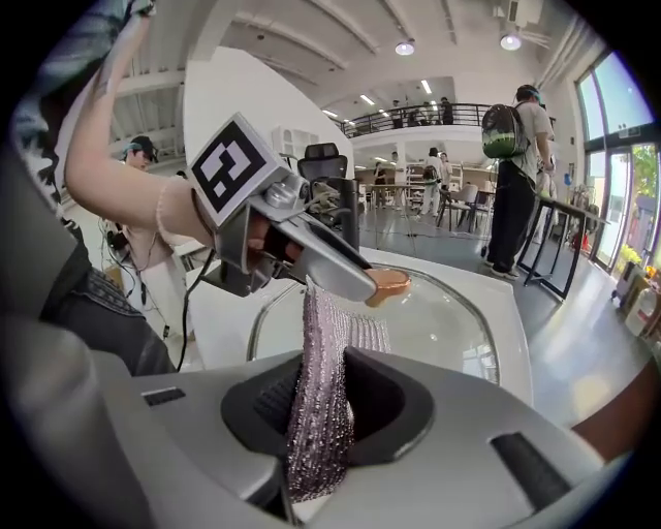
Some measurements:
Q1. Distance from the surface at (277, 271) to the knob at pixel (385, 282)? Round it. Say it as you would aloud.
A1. Ten centimetres.

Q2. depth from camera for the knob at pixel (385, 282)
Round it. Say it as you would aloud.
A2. Fourteen centimetres.

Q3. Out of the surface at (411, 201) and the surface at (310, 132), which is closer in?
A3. The surface at (310, 132).

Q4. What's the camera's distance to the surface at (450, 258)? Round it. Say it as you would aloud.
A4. One hundred thirty-seven centimetres.

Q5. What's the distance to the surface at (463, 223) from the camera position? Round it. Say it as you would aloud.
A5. Two hundred forty centimetres.

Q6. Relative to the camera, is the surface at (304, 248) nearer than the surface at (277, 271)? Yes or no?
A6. Yes.

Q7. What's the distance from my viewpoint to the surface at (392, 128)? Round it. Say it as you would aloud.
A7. Three hundred ninety-nine centimetres.

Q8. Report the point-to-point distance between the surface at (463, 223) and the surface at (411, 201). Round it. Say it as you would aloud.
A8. One hundred ninety-one centimetres.

